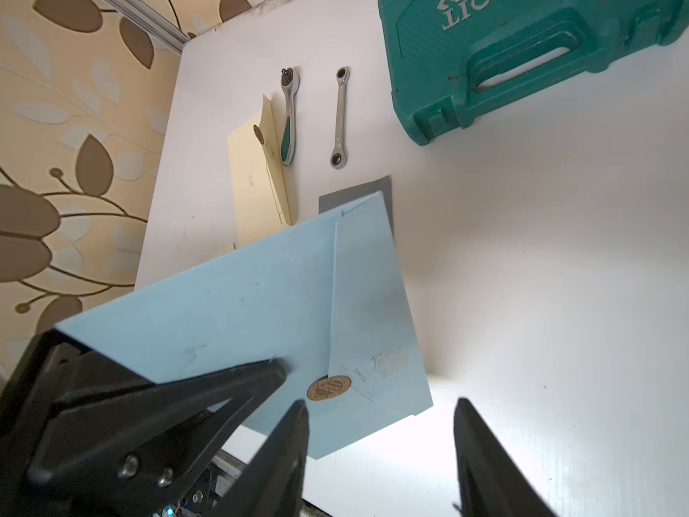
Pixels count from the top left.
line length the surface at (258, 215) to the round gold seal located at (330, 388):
34 centimetres
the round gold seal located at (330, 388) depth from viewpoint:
19 centimetres
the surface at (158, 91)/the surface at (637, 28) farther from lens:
The surface at (158, 91)
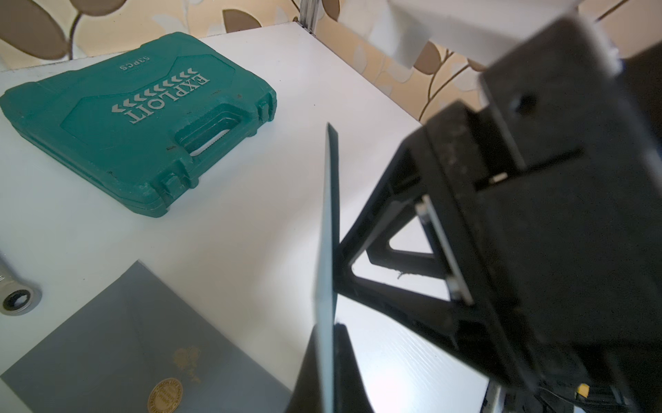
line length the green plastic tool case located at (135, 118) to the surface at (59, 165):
11 centimetres
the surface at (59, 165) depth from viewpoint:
27 centimetres
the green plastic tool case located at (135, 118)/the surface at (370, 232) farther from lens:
The green plastic tool case located at (135, 118)
